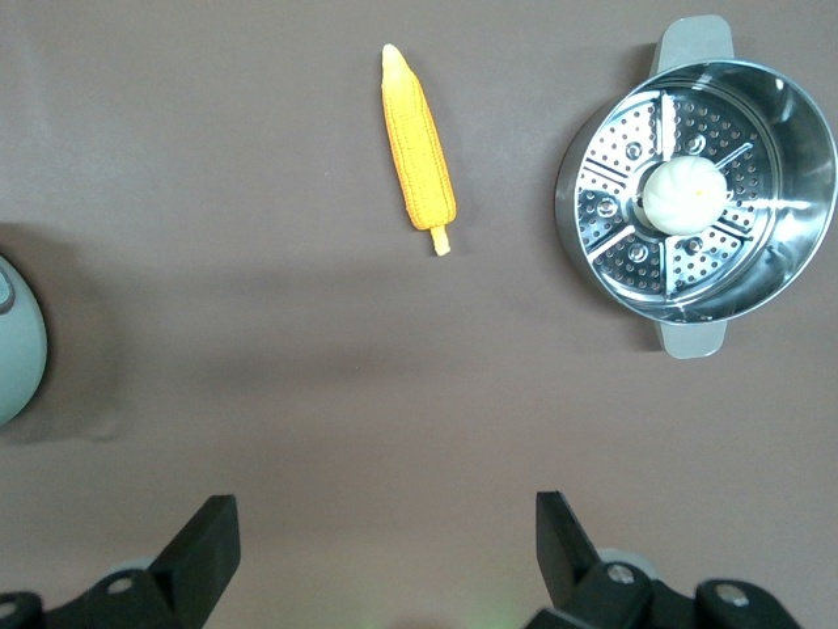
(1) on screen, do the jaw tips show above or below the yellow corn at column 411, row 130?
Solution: Below.
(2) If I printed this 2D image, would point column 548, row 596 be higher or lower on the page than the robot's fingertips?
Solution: Lower.
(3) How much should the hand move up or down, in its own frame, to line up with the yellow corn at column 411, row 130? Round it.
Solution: Up 0.20 m.
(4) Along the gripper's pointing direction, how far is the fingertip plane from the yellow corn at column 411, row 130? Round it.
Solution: 0.35 m.
